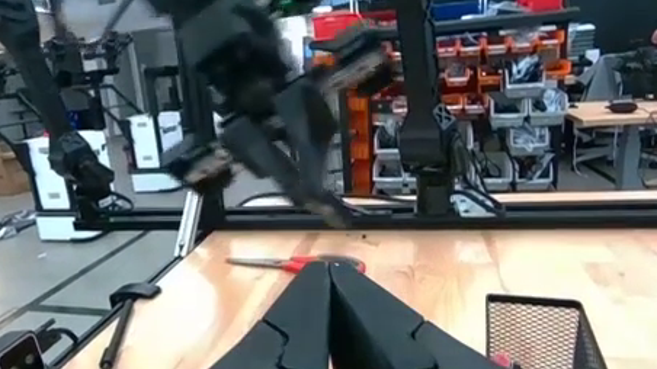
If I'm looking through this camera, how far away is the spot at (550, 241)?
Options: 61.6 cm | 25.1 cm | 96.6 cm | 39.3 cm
61.6 cm
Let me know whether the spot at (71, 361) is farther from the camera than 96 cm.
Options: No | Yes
No
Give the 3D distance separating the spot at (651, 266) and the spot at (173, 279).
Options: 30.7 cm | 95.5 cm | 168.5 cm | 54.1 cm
54.1 cm
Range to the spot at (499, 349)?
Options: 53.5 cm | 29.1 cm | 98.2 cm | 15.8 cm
29.1 cm
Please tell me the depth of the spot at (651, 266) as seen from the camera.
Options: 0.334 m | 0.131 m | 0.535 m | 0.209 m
0.535 m
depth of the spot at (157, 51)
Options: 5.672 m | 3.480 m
3.480 m
